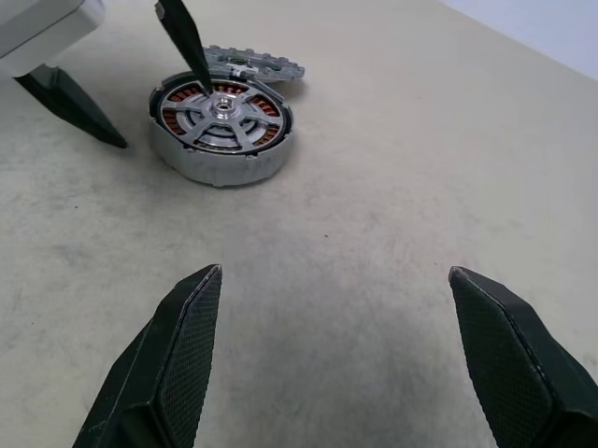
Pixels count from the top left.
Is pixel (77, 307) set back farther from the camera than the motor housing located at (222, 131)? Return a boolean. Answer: false
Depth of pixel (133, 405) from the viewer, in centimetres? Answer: 6.0
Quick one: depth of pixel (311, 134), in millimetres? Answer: 274
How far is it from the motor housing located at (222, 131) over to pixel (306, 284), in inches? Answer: 4.2
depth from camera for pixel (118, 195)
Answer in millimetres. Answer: 202
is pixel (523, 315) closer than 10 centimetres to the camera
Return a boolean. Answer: true
